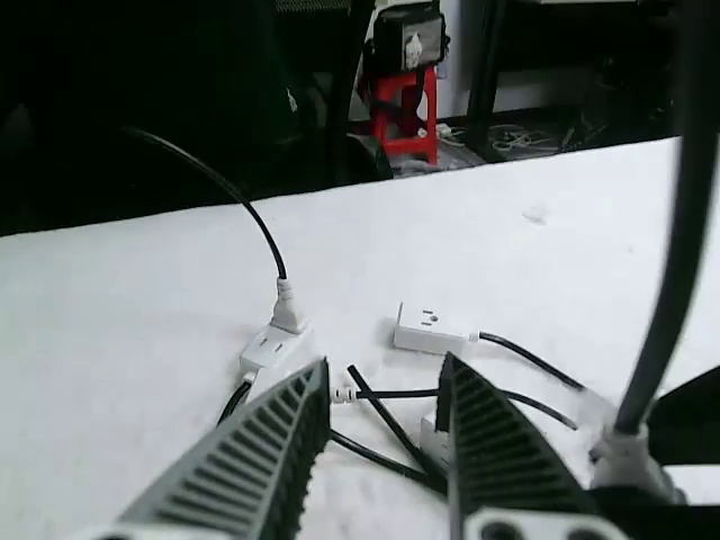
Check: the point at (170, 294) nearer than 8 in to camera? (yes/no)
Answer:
No.
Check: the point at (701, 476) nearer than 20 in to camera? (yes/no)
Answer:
Yes.
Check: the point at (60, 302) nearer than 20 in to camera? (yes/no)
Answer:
Yes.
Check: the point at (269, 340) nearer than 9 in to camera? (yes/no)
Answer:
No.
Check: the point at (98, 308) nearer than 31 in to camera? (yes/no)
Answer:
Yes.
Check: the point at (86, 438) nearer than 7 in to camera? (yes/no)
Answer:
No.
